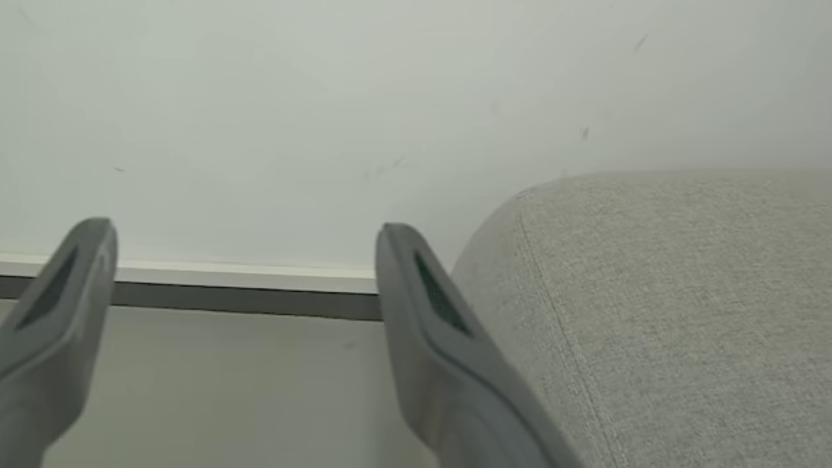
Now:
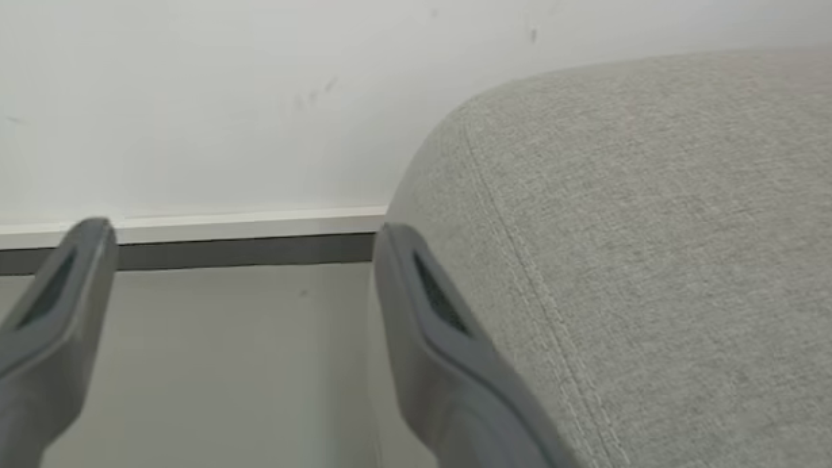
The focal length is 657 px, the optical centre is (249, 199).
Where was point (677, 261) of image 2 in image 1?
[682, 336]
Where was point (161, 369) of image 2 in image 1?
[225, 402]
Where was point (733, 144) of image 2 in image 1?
[738, 248]
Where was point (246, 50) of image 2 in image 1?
[328, 126]
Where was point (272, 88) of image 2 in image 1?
[347, 160]
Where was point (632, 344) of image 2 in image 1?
[643, 394]
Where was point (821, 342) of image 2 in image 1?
[784, 403]
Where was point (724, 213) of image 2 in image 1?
[723, 302]
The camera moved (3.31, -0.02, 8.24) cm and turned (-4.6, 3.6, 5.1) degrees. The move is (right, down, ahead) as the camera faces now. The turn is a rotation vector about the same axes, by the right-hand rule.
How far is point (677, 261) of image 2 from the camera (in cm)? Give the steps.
Match in image 1: (682, 336)
Lens distortion: too large to triangulate
Estimated depth ≈ 22.2 cm
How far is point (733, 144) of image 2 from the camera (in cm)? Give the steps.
Match in image 1: (738, 248)
Lens distortion: too large to triangulate
Estimated depth ≈ 25.8 cm
